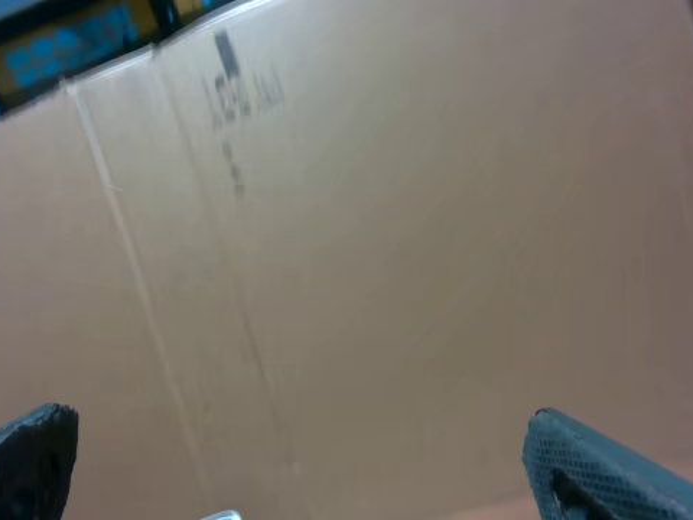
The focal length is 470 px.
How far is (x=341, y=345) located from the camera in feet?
2.134

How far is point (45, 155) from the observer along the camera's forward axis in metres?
0.667

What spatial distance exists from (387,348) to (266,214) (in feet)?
0.817

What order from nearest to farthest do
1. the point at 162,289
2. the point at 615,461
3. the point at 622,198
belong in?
1. the point at 615,461
2. the point at 622,198
3. the point at 162,289

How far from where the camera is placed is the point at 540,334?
633 mm

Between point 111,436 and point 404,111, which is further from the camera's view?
point 111,436

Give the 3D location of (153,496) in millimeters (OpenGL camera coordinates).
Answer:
(-290, -355, -678)

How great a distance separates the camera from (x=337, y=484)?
0.657 meters

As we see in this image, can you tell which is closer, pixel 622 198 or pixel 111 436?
pixel 622 198

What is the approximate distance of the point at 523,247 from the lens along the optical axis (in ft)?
2.066

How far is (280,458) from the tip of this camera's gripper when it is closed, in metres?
0.625

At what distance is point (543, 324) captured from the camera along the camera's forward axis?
632 mm

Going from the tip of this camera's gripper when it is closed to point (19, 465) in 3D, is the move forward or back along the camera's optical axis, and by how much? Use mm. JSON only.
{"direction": "back", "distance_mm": 22}

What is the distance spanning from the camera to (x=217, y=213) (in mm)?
654

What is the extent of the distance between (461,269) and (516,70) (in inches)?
10.46

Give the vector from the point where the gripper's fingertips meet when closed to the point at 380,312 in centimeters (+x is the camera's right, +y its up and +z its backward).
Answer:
(5.4, -3.7, -55.1)

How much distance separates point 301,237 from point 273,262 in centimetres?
5.2

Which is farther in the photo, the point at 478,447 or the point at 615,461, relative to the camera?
the point at 478,447

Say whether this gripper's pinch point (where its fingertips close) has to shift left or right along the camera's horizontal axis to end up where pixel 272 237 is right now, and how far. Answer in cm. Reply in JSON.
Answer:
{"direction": "left", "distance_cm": 9.6}

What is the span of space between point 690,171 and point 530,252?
211mm

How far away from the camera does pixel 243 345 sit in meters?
0.659

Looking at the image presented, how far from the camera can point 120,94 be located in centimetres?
65.6

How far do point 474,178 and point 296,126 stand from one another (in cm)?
24.7

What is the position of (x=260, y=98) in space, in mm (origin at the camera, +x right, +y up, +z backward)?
(-120, 224, -643)

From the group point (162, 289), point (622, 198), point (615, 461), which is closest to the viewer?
point (615, 461)

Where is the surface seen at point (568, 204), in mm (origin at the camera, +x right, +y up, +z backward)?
(281, 71, -624)

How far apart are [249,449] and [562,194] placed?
21.63 inches
